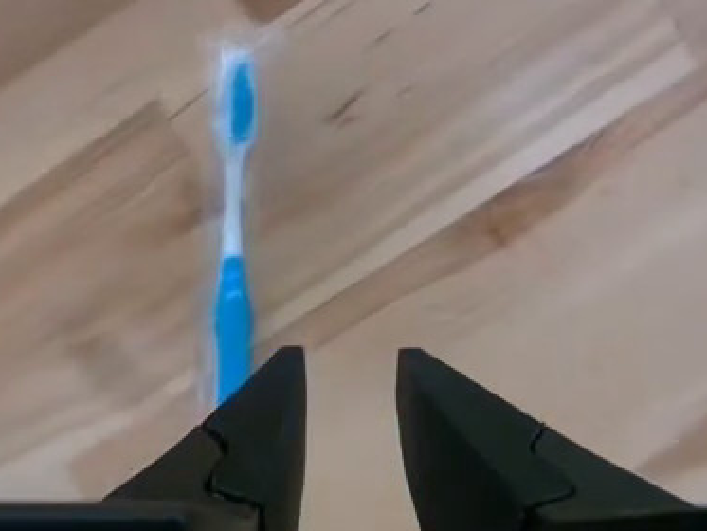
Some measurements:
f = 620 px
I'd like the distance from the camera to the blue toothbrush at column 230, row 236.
The z-distance from the camera to the blue toothbrush at column 230, row 236 is 0.203m.

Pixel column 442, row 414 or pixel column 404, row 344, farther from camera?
From the camera's viewpoint, the farther of pixel column 442, row 414 and pixel column 404, row 344 is pixel column 404, row 344.

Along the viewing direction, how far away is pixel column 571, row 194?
The distance from the camera to pixel column 571, row 194 is 0.213m.

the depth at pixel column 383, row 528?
Measured from the camera, pixel column 383, row 528 is 0.214m away.

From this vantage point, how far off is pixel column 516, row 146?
The camera depth at pixel column 516, row 146 is 0.211m.

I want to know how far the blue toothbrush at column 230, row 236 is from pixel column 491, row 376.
As the crow flies, the blue toothbrush at column 230, row 236 to pixel column 491, row 376 is 0.101m.

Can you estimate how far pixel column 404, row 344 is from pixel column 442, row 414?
Pixel column 442, row 414 and pixel column 404, row 344 sit about 0.134m from each other.

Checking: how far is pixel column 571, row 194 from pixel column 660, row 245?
Pixel column 571, row 194 and pixel column 660, row 245 sit about 0.035m from each other.

